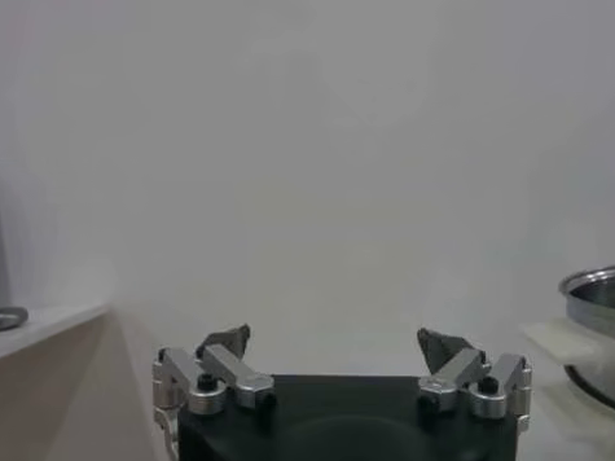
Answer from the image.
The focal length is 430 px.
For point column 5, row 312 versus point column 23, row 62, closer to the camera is point column 5, row 312.
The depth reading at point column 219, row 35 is 66.7 cm.
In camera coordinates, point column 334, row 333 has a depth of 66.9 cm.
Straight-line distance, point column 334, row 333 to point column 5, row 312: 45.8 cm.
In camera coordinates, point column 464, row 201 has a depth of 64.3 cm.
